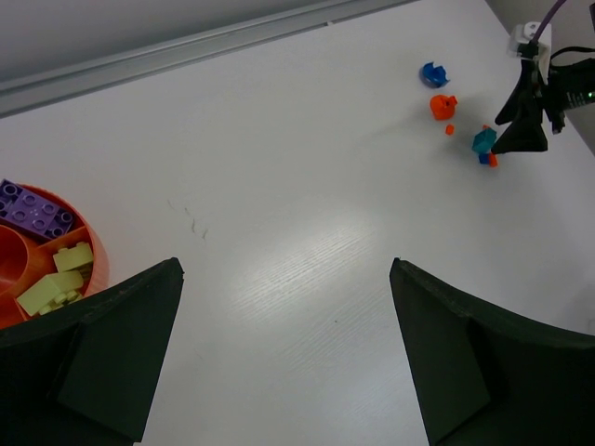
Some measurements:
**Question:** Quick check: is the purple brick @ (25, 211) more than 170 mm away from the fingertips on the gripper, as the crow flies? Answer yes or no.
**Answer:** yes

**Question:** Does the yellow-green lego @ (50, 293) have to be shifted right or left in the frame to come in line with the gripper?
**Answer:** right

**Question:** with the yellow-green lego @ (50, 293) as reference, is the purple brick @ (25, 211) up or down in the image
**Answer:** up

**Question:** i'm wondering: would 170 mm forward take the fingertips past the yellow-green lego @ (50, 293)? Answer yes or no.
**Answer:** yes

